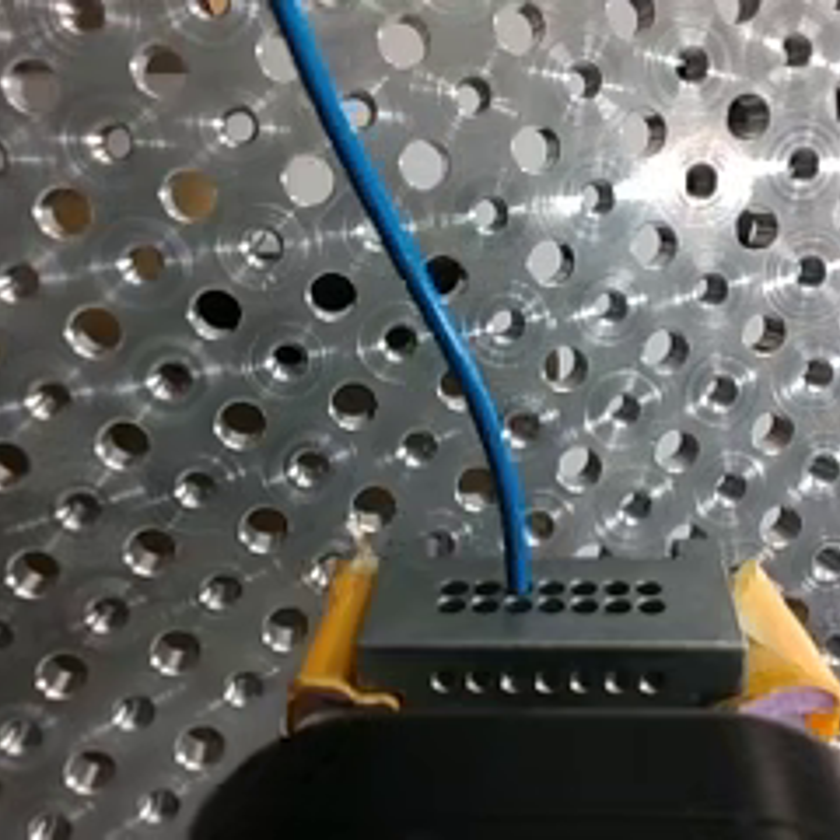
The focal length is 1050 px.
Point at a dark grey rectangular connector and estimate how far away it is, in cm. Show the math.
Location: (621, 638)
Opposite edges: (362, 631), (740, 631)
Size in pixels = 740 - 362 = 378 px
Actual size: about 4.3 cm
Depth = focal length * actual size / size in pixels = 1050 * 4.3 / 378 = 11.9 cm
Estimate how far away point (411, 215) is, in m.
0.186
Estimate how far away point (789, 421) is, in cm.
21.1
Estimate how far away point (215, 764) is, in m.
0.203
